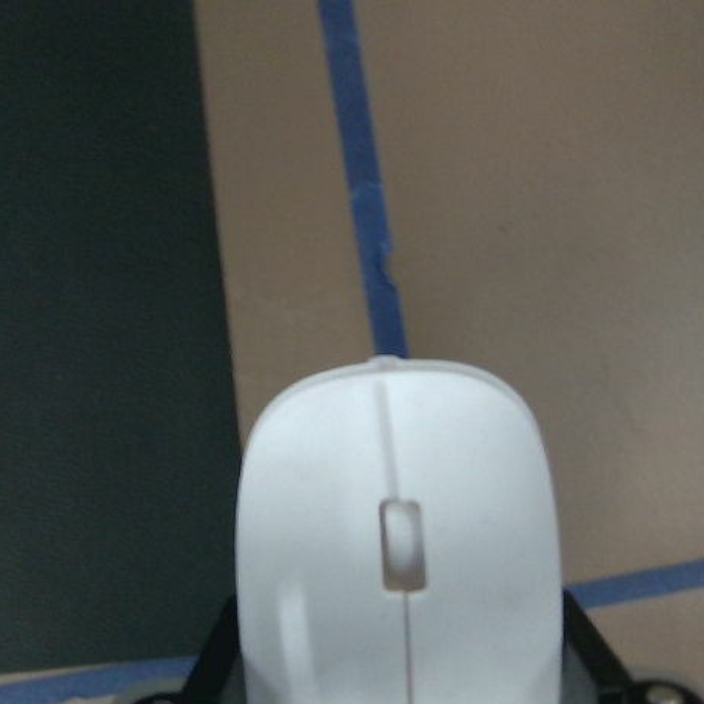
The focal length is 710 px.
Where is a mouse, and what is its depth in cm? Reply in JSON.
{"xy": [396, 539], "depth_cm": 12.4}
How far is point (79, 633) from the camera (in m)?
0.22
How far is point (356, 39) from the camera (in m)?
0.20
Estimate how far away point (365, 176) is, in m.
0.21
